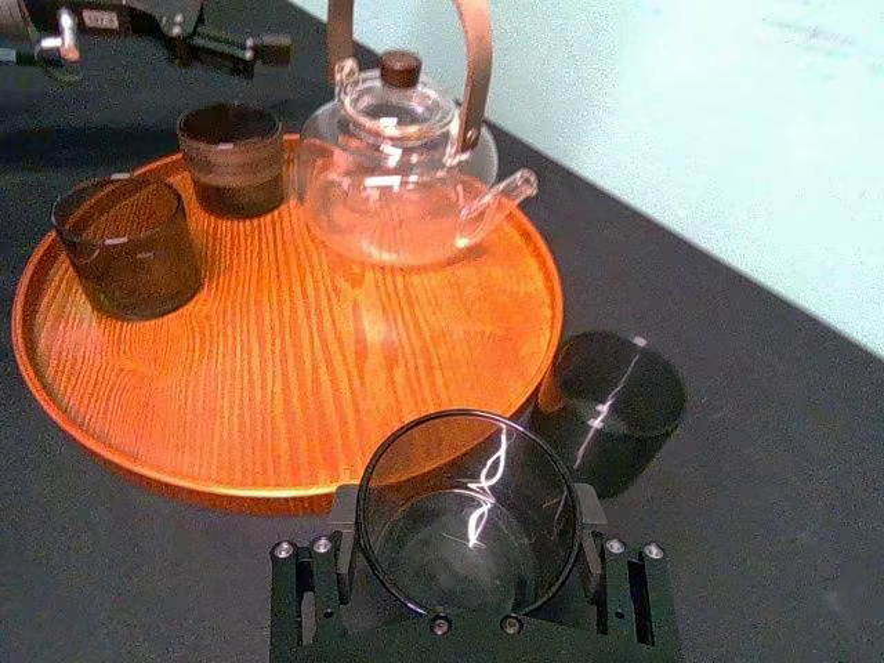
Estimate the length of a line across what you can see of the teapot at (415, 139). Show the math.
Real size ≈ 13.0 cm
Opposite edges: (415, 54), (415, 265)
Size in pixels = 265 - 54 = 211 px
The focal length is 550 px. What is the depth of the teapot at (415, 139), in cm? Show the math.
Distance = focal length * real size / size in pixels = 550 * 13.0 / 211 = 33.9 cm
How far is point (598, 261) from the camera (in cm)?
41.9
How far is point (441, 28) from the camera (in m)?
0.582
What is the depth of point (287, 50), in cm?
36.1
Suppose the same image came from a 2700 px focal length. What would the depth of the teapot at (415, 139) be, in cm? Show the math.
Distance = focal length * real size / size in pixels = 2700 * 13.0 / 211 = 166.4 cm
